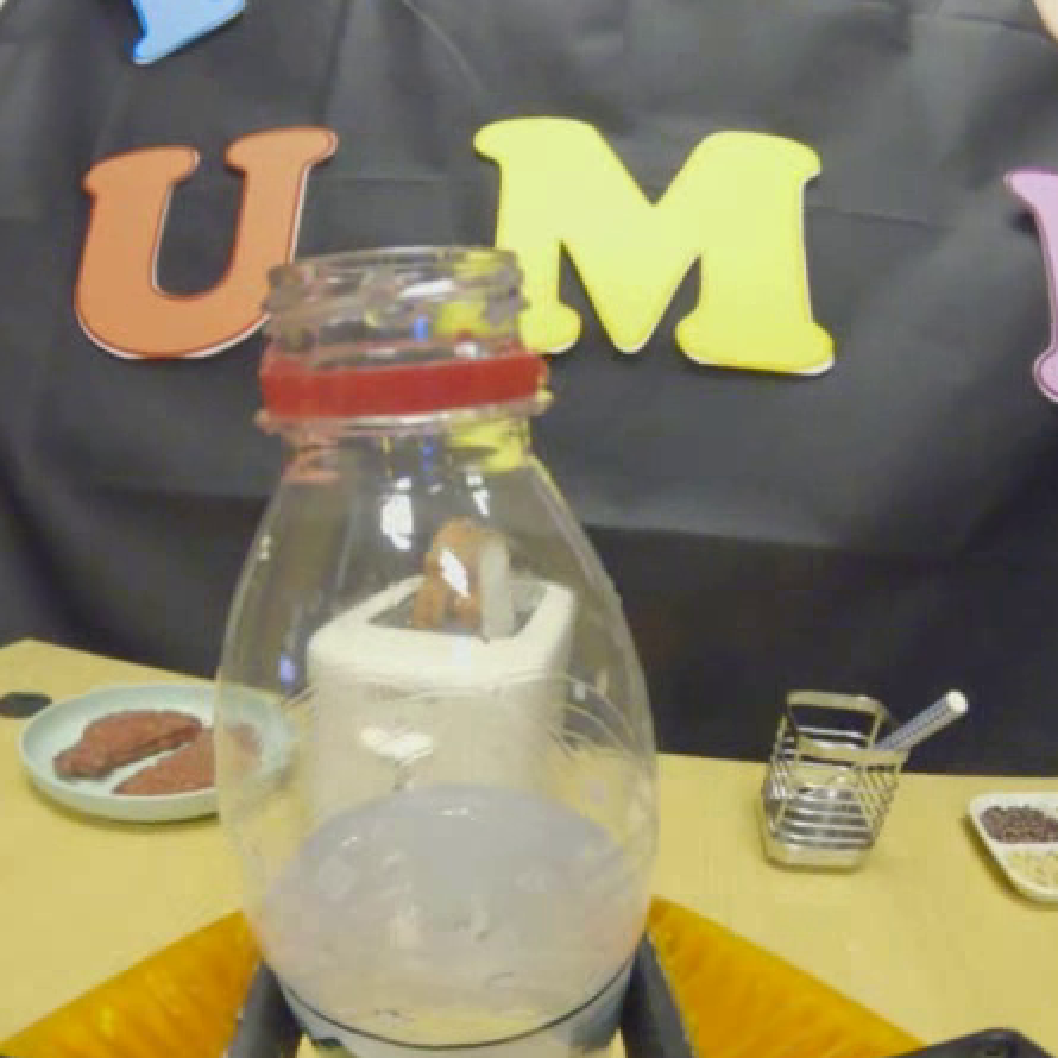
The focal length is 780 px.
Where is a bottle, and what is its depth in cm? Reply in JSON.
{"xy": [438, 757], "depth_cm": 8.8}
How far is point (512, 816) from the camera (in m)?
0.091
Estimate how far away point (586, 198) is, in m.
0.644
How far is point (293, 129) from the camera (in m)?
0.716
